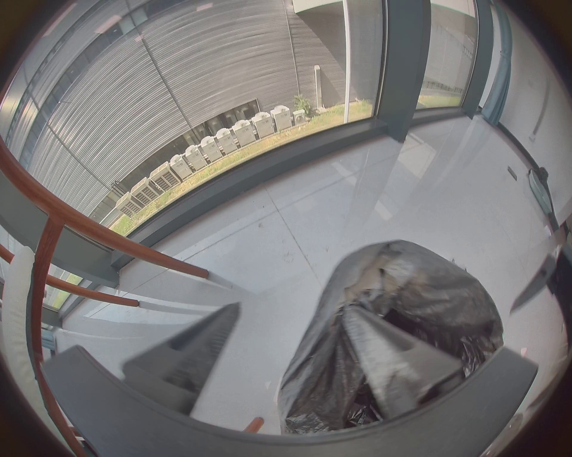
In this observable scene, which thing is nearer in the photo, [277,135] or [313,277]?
[313,277]

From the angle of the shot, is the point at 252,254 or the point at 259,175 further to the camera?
the point at 259,175

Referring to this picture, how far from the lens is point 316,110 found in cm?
49.3

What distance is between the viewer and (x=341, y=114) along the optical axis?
0.540 meters

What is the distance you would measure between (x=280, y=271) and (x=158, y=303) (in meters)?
0.436

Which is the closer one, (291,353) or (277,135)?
(291,353)

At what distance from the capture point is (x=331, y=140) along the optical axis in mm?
535

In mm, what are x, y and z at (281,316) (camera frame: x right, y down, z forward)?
(-10, 210, 342)

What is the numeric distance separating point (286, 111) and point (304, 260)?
495mm

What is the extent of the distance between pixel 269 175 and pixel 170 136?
35.3cm

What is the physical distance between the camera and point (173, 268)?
30.4 cm

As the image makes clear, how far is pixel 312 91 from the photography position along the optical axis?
16.82 inches

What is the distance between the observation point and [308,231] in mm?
435

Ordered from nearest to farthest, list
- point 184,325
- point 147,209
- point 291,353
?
point 291,353 < point 184,325 < point 147,209

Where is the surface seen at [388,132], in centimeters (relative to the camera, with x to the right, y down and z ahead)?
(49.1, -46.0, 58.5)

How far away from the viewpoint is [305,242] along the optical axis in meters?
0.422

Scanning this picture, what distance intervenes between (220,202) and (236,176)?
0.110 metres

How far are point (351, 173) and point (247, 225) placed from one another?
0.406 metres

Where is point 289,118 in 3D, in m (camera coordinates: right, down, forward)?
(0.013, -0.393, 0.483)

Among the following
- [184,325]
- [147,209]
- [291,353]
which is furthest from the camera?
[147,209]

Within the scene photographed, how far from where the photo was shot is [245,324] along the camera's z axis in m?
0.343

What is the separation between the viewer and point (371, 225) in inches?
16.15

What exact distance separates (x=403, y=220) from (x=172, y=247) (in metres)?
0.782
